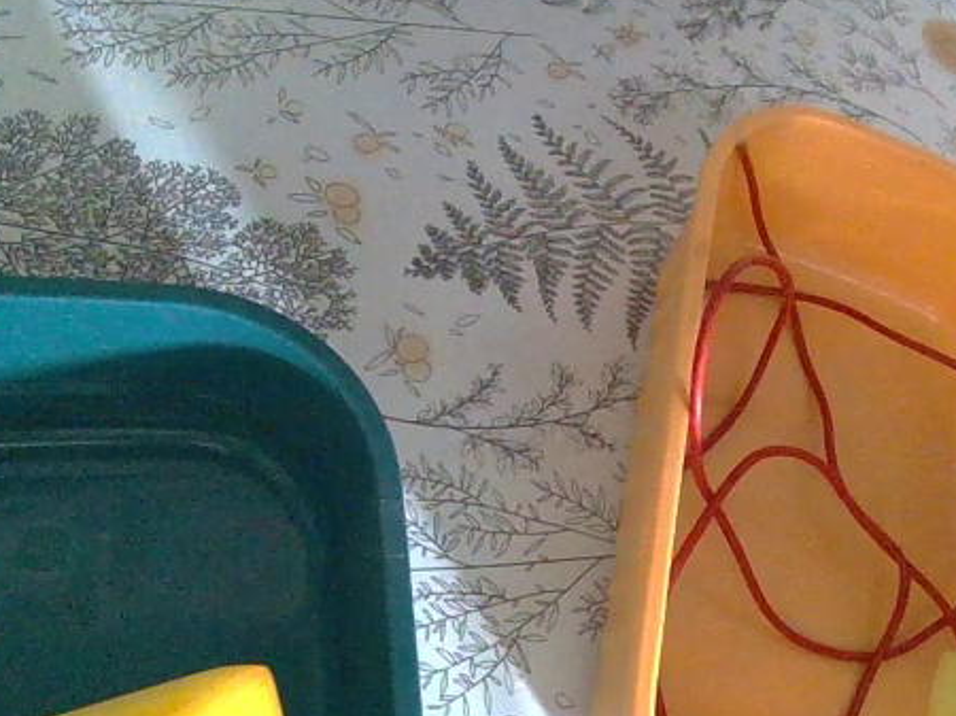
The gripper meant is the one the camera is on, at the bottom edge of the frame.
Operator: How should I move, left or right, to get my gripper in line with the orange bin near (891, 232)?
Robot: Right.
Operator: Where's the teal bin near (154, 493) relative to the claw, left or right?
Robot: Left.
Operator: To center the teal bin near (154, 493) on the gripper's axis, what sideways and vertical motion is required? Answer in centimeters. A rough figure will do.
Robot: Left: 12 cm and down: 5 cm.
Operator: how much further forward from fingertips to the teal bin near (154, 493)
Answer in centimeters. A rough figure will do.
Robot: 12 cm.
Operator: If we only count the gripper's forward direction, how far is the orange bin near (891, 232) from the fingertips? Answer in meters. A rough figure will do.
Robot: 0.24 m.
